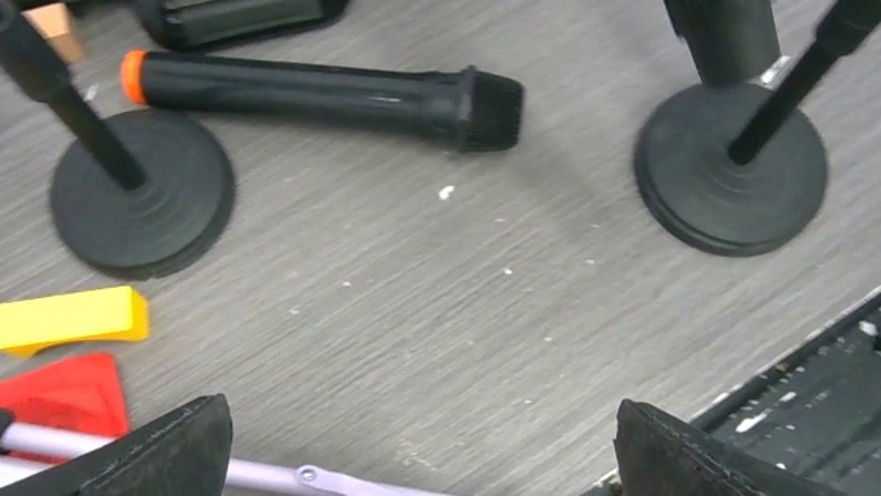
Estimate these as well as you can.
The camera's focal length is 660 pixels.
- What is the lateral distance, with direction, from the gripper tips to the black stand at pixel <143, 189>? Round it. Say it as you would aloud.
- left: seven inches
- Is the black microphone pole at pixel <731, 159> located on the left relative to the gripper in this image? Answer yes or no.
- no
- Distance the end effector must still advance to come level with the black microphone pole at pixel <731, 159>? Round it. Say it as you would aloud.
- ten inches
